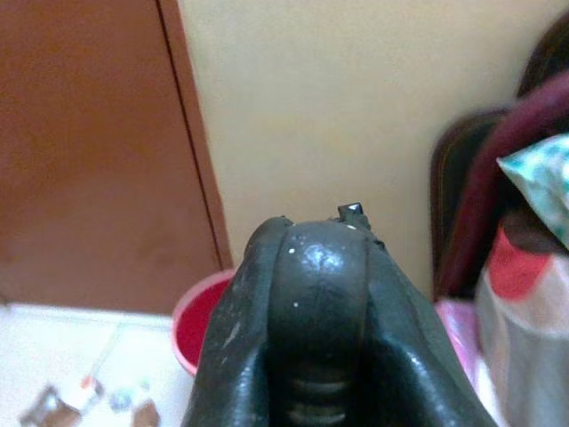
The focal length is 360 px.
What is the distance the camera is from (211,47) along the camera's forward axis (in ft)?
1.94

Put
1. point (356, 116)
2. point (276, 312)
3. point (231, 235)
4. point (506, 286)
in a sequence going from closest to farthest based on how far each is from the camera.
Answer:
point (276, 312)
point (506, 286)
point (356, 116)
point (231, 235)

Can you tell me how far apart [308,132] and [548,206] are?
0.38 metres

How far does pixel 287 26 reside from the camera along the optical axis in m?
0.55

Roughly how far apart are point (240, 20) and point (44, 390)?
3.266 ft

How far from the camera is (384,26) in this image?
53.2 cm

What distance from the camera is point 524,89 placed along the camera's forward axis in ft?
1.73

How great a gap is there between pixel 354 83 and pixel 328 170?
0.17 m

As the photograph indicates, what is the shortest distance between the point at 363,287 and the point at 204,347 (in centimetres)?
2.9

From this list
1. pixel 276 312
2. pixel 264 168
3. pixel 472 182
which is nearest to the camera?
pixel 276 312

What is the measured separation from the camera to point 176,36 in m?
0.59

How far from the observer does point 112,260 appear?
0.94 meters

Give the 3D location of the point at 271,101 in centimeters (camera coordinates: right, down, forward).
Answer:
(-2.3, -18.2, 62.6)

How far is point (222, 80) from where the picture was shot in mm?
622

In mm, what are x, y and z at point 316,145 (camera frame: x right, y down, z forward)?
(59, -112, 657)

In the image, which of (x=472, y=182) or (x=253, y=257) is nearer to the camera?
(x=253, y=257)

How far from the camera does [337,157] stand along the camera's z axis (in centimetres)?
66.4

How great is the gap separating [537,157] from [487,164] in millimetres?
65

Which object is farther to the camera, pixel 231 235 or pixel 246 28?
pixel 231 235

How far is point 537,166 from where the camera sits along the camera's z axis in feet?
1.40

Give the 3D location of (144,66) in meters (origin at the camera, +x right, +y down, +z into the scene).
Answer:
(-0.247, -0.246, 0.631)

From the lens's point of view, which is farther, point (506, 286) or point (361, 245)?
point (506, 286)

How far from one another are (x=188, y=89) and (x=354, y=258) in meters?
0.65
